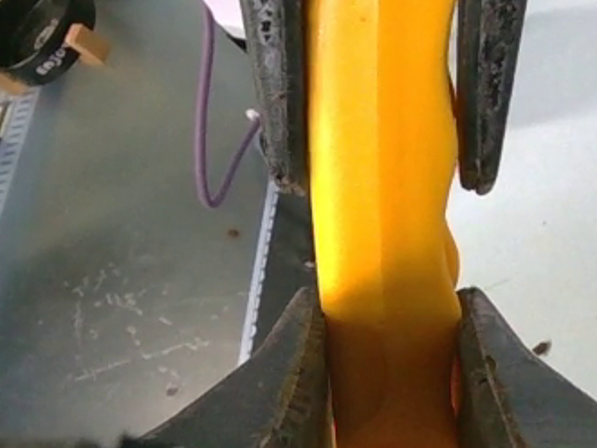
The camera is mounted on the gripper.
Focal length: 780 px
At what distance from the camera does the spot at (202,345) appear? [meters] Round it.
0.62 meters
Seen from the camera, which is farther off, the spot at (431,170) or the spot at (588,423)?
The spot at (431,170)
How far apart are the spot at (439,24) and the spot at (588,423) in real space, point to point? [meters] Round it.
0.06 meters
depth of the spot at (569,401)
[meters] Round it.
0.09 meters
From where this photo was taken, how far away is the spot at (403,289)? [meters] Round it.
0.12 meters
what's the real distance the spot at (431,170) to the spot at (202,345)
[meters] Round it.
0.53 meters
